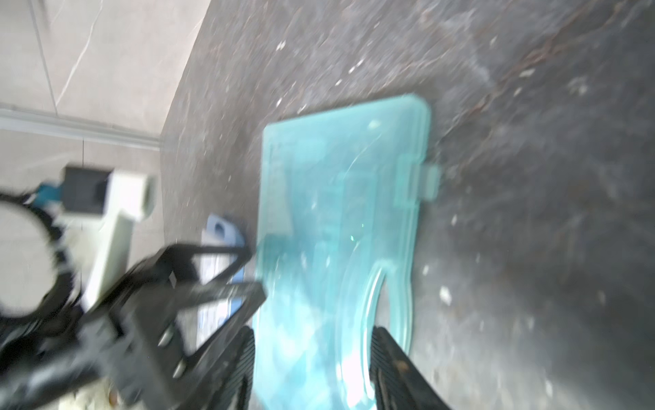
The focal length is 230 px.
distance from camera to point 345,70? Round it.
18 cm.
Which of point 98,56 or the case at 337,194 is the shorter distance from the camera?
Looks like the case at 337,194.
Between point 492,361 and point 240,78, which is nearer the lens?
It looks like point 492,361 is nearer.
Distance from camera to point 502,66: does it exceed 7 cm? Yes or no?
yes
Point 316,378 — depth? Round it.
It's 20 cm away.
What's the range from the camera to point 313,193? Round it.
Point 313,193 sits about 20 cm away.
